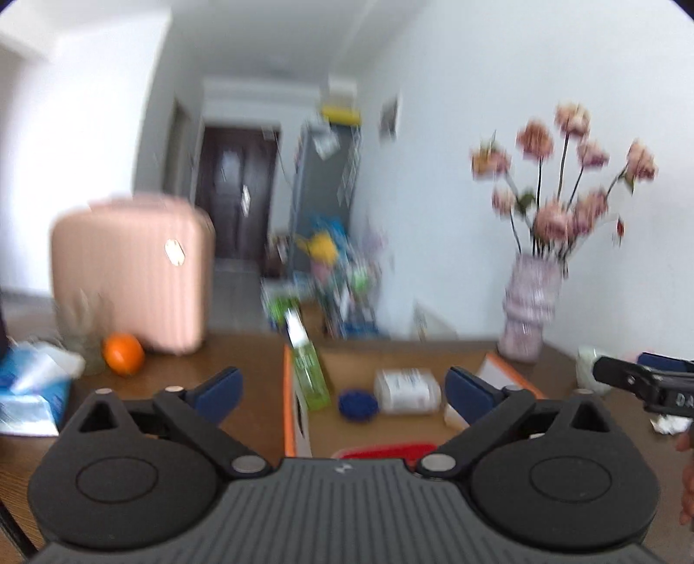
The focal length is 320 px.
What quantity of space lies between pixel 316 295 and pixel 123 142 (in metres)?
2.166

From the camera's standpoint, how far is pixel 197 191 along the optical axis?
423.7 centimetres

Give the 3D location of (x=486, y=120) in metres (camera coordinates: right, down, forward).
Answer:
(0.589, -0.706, 1.127)

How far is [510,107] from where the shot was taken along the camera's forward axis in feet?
3.167

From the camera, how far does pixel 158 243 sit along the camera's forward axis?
0.435 meters

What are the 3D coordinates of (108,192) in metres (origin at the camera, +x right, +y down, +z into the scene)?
(-1.955, -0.809, 2.071)

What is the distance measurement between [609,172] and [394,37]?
2.393 meters

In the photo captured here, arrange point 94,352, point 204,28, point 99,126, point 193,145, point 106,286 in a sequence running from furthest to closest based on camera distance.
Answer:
point 193,145 > point 204,28 > point 99,126 > point 106,286 > point 94,352

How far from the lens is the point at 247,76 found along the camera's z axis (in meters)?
3.451

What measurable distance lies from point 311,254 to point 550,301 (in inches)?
92.70

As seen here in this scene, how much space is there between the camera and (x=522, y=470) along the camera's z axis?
52 mm

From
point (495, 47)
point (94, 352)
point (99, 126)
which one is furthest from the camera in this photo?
point (99, 126)

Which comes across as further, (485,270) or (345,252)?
(345,252)

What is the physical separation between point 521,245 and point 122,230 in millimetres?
1102

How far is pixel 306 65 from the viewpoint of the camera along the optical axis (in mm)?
3101

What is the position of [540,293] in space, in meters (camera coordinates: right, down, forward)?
(0.428, 0.006, 0.617)

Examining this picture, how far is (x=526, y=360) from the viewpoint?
2.180 feet

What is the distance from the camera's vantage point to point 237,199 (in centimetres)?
443.7

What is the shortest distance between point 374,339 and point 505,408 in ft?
2.010

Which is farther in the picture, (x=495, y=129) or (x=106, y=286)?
(x=495, y=129)

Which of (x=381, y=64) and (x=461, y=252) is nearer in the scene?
(x=461, y=252)

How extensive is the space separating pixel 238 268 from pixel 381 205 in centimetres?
292.8

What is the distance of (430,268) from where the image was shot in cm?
159.6
